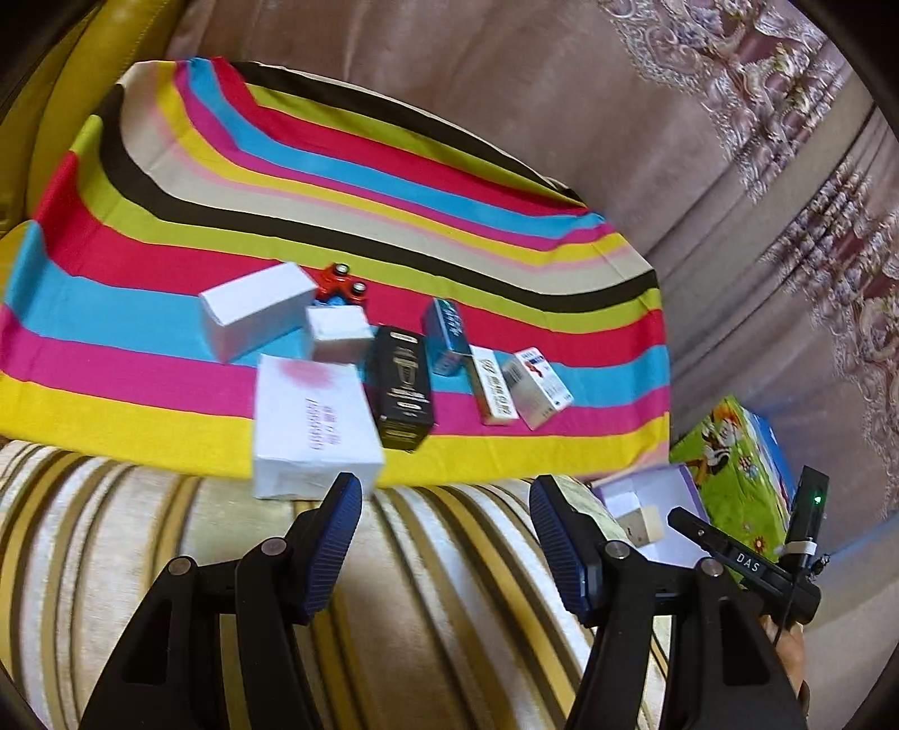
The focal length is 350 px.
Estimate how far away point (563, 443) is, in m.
0.345
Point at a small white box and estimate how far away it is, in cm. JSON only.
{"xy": [257, 308], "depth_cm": 20.1}
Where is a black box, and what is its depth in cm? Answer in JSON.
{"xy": [398, 381], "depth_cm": 22.9}
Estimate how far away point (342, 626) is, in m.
0.103
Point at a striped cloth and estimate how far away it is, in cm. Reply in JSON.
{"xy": [207, 173], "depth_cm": 30.0}
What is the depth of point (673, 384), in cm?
101.6
